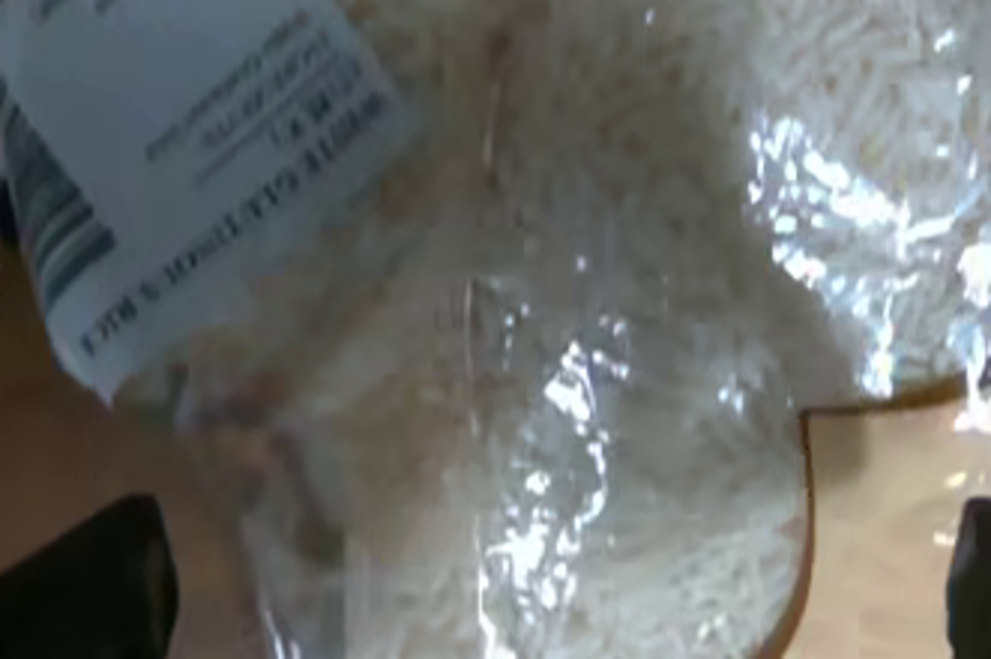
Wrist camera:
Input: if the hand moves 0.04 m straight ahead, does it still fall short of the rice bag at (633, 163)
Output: No.
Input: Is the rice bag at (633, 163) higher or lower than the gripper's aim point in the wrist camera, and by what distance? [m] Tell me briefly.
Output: Around 0.033 m up, I think.
